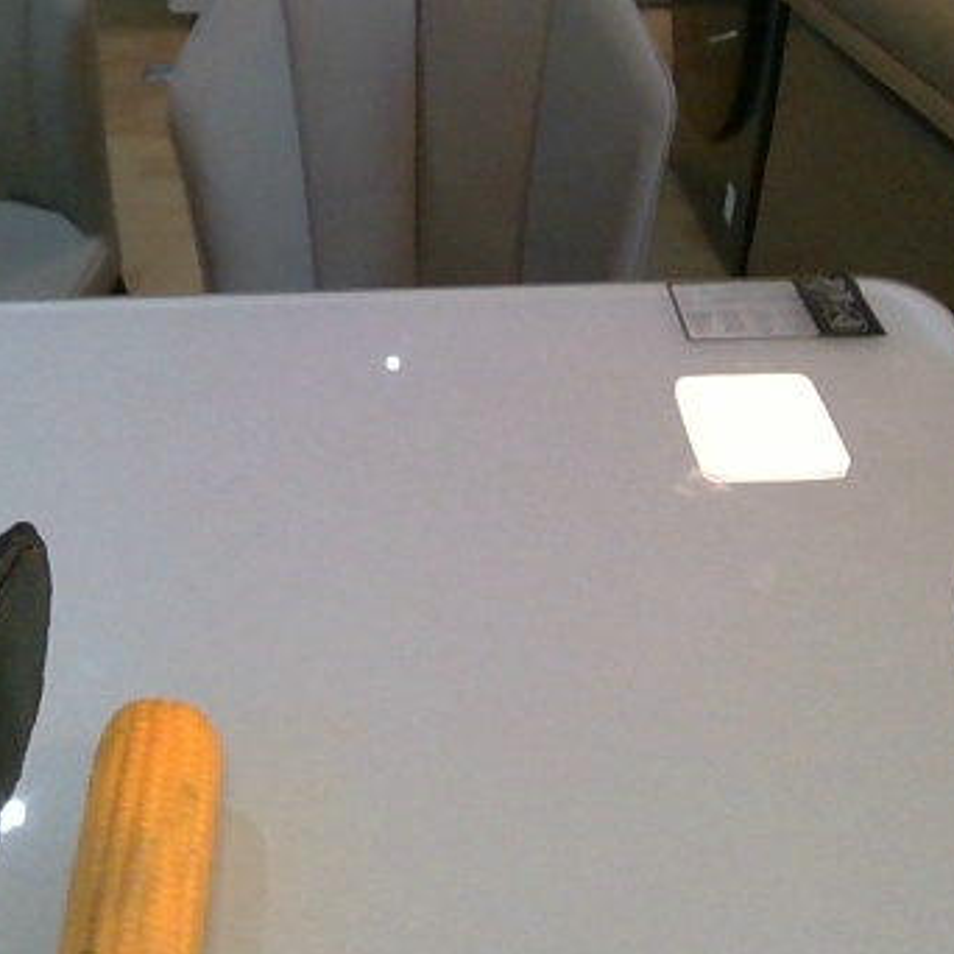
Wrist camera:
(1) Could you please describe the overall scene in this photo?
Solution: A glossy, pale grey tabletop fills most of the view, with a yellow-orange ear of corn at the lower left and a dark object partly visible at the left edge. A flat black-and-white item lies near the far edge, and bright light reflects off the surface. Upholstered chairs stand beyond the table.
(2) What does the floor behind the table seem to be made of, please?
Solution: Wood or wood-look material
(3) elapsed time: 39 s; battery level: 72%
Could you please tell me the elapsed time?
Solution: 39 seconds
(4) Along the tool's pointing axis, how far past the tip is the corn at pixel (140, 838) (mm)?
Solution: The forward offset of the corn at pixel (140, 838) from the gripper's fingertips along the approach axis is 167mm.
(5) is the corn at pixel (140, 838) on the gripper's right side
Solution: no
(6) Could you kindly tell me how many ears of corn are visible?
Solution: There is one ear of corn visible.
